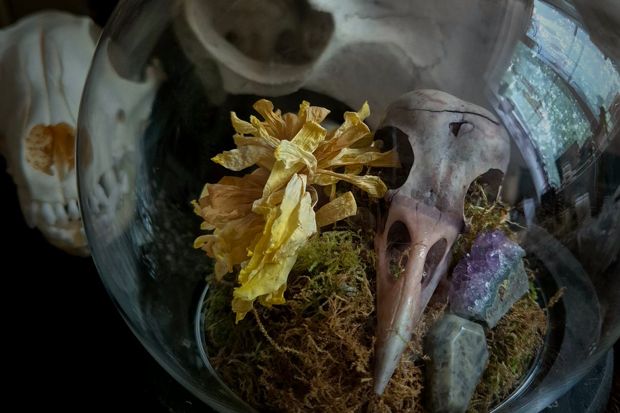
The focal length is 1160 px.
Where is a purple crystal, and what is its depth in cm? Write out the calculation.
Pixel: (489, 279)
Opposite edges: (471, 318), (506, 235)
Size in pixels = sqrt((506 - 471)^2 + (318 - 235)^2) = 90 px
Real size ≈ 1.9 cm
Distance from the camera = focal length * real size / size in pixels = 1160 * 1.9 / 90 = 24.5 cm
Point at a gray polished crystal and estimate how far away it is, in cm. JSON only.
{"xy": [454, 364], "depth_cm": 23.3}
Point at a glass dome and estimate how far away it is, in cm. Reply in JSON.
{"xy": [383, 39], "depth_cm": 27.0}
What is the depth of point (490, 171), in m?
0.253
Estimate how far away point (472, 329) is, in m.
0.238
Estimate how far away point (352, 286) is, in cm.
24.0
